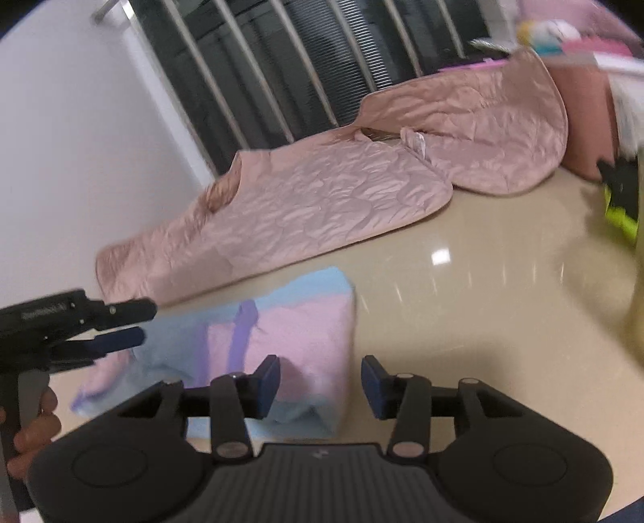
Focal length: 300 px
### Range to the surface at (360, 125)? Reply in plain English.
Somewhere near 636 millimetres.

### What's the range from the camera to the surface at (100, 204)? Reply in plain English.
Approximately 577 millimetres.

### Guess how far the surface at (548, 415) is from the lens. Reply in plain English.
It's about 110 millimetres away.

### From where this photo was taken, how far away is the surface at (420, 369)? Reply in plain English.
Looks like 170 millimetres.

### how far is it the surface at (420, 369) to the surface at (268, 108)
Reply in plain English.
Estimated: 873 millimetres.

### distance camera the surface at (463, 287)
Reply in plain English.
It's about 203 millimetres away.

